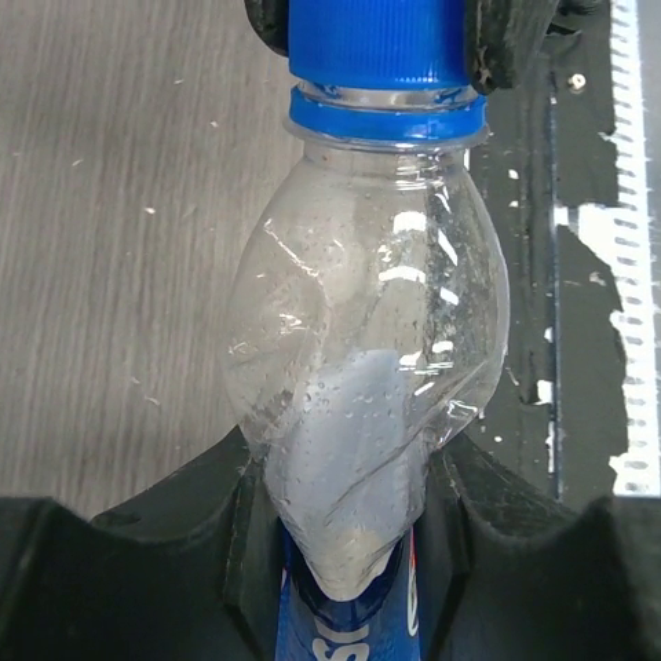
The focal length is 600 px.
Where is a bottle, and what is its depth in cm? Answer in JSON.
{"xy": [371, 306], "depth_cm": 8.8}
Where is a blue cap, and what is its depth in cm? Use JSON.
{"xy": [366, 44], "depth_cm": 7.8}
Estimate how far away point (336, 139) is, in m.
0.085
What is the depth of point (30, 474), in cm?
21.2
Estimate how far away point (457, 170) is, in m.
0.091
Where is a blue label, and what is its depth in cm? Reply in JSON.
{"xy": [362, 630], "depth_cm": 10.9}
